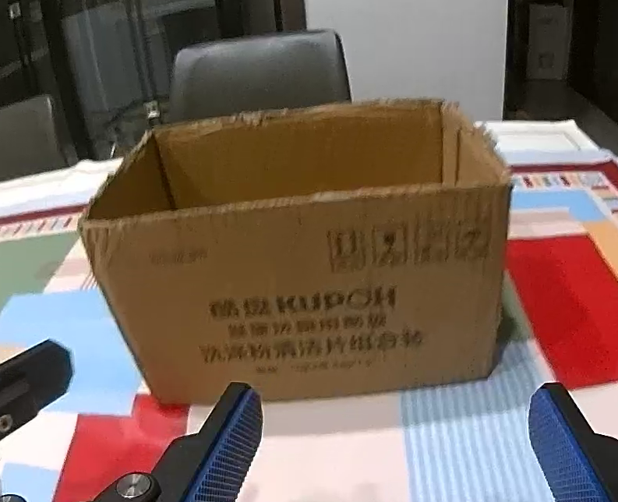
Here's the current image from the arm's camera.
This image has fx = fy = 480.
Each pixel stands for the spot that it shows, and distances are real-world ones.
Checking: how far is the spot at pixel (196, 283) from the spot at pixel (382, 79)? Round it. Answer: Roughly 126 centimetres.
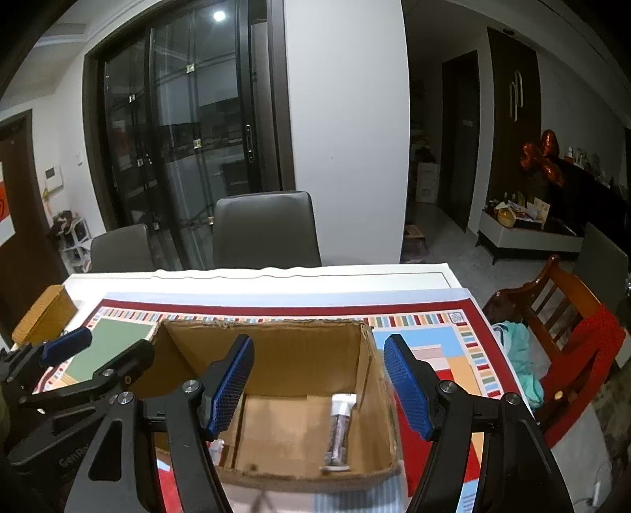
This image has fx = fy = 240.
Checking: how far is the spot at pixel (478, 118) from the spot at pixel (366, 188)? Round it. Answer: Roughly 185 centimetres.
